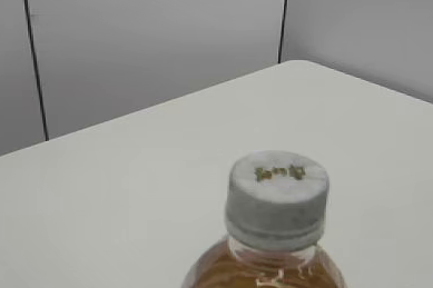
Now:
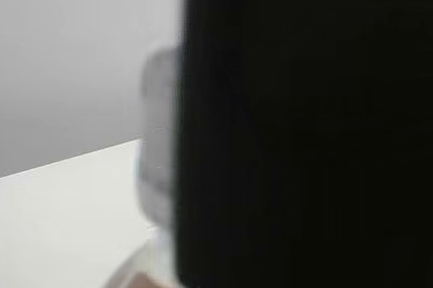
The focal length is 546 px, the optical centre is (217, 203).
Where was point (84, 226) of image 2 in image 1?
[151, 175]
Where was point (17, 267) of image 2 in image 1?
[104, 209]
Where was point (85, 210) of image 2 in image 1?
[151, 161]
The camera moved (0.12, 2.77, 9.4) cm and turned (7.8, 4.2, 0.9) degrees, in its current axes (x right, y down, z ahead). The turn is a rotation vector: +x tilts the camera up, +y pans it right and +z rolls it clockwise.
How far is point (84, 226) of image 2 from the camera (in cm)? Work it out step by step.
Match in image 1: (151, 175)
Lens distortion: small
With the camera's turn undone = (151, 175) rotated by (-7.8, -4.2, -0.9) degrees = (110, 251)
Shift in x = 110 - 84 = 26 px
Pixels from centre = 110 - 217 = -107 px
Depth = (focal length * move right - pixels from centre * move ahead) / shift = (546 * 0.12 - (-107) * 9.4) / 26 = (65.52 - (-1005.8)) / 26 = 1071.32 / 26 = 41.2 cm
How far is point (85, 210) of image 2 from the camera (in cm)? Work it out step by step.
Match in image 1: (151, 161)
Lens distortion: small
With the camera's turn undone = (151, 161) rotated by (-7.8, -4.2, -0.9) degrees = (110, 237)
Shift in y = 237 - 210 = 27 px
Pixels from centre = 237 - 203 = 34 px
Depth = (focal length * move down - pixels from centre * move ahead) / shift = (546 * 2.77 - 34 * 9.4) / 27 = (1512.42 - 319.6) / 27 = 1192.82 / 27 = 44.2 cm
